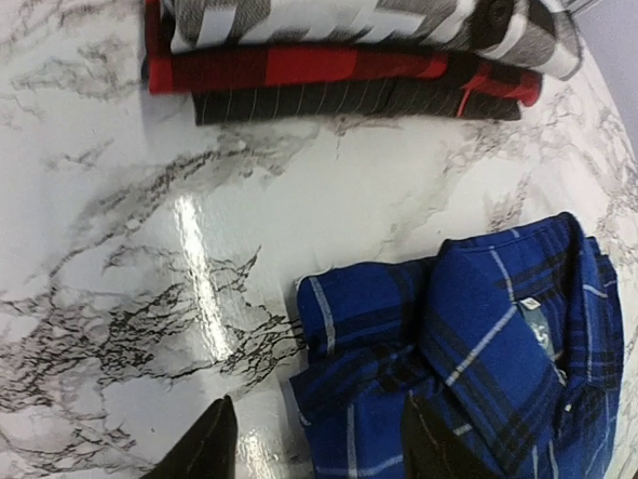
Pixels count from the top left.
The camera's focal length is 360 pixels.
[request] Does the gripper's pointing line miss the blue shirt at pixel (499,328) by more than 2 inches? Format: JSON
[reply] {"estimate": true}
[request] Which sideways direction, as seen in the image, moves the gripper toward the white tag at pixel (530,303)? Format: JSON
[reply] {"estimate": "right"}
